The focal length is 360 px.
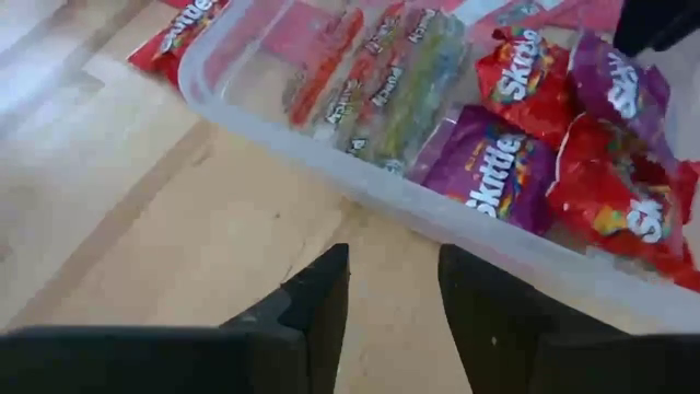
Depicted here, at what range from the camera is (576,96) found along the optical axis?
6.23 inches

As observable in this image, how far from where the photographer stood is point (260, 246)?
6.94 inches

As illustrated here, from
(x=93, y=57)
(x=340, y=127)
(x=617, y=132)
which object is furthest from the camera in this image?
(x=93, y=57)

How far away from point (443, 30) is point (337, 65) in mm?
64

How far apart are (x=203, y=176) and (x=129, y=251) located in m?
0.05

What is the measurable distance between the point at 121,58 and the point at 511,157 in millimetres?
249

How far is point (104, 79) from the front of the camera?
0.744ft

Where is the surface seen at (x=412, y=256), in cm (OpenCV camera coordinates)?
(2.9, 2.7, 17.0)

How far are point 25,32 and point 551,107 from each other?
1.124 ft

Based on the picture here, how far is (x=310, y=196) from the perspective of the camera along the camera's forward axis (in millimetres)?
186

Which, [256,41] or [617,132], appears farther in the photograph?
[256,41]

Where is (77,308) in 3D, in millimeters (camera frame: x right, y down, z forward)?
(-133, 52, 168)

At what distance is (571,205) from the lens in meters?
0.15

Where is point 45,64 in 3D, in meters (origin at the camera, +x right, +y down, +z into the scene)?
(-0.207, -0.091, 0.236)

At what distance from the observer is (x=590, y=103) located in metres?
0.15

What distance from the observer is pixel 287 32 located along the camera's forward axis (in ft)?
0.74

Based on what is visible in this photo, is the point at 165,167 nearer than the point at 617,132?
No

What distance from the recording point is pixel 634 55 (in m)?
0.15

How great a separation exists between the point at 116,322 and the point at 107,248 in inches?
1.52

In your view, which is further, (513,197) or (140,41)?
(140,41)

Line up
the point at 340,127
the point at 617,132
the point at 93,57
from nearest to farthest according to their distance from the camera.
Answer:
the point at 617,132 → the point at 340,127 → the point at 93,57

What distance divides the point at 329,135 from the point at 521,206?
100 mm

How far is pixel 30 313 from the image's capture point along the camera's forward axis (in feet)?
0.55
